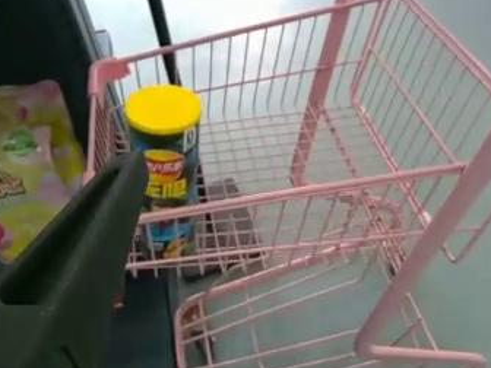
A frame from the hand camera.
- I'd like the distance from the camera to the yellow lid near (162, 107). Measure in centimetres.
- 43.9 centimetres.
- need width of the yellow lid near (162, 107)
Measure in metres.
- 0.067 metres.
